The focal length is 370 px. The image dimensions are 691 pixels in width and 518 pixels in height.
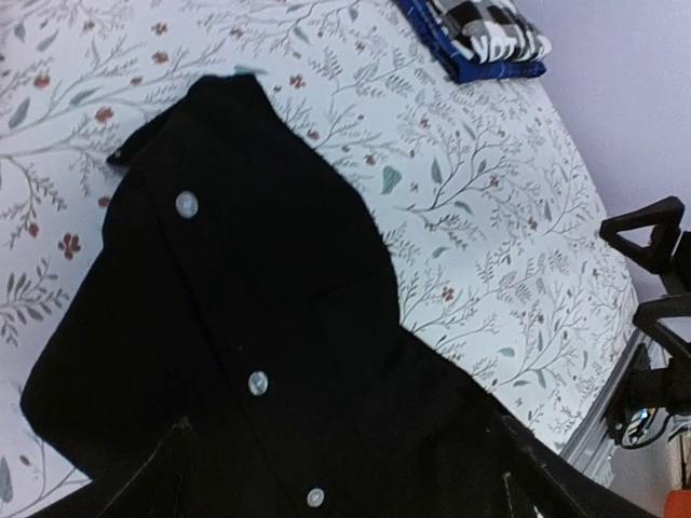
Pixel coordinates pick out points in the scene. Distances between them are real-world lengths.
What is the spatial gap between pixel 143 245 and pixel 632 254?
340 millimetres

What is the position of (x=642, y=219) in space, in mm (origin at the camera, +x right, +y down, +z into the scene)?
(231, -26, 217)

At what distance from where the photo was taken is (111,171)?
22.1 centimetres

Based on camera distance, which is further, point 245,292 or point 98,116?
point 98,116

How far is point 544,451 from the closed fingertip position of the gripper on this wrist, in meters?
0.054

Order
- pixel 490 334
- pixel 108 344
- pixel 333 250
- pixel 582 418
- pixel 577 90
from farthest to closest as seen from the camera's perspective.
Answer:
1. pixel 577 90
2. pixel 582 418
3. pixel 490 334
4. pixel 333 250
5. pixel 108 344

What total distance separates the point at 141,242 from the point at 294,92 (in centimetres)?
21.9

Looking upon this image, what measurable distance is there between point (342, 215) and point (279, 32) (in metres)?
0.225

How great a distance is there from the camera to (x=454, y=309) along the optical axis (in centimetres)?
31.6

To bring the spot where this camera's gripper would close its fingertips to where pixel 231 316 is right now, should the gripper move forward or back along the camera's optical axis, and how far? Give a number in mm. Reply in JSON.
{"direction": "forward", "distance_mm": 73}

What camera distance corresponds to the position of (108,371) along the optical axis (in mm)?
134

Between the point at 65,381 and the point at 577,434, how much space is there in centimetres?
50.0

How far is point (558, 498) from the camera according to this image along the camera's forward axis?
5.4 cm

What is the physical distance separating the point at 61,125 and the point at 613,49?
30.51 inches

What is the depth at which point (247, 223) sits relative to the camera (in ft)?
0.602

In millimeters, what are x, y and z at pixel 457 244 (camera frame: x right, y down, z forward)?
(109, -9, 338)

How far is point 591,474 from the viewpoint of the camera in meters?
0.347

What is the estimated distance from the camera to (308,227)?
21.3 cm

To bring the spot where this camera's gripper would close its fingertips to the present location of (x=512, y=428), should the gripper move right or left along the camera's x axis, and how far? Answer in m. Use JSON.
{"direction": "right", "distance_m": 0.044}

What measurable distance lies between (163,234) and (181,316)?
3.7 centimetres

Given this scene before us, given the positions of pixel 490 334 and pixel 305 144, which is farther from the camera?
pixel 490 334

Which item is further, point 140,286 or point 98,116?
point 98,116

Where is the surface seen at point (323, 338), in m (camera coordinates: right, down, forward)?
(-0.011, 0.048, 0.206)

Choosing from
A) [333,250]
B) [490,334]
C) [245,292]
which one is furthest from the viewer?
[490,334]

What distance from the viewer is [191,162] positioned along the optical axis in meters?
0.168

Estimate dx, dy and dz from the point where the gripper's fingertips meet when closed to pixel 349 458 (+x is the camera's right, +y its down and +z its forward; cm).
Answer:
(0.4, 7.3, 10.8)

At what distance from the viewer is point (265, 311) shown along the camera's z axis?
0.181 metres
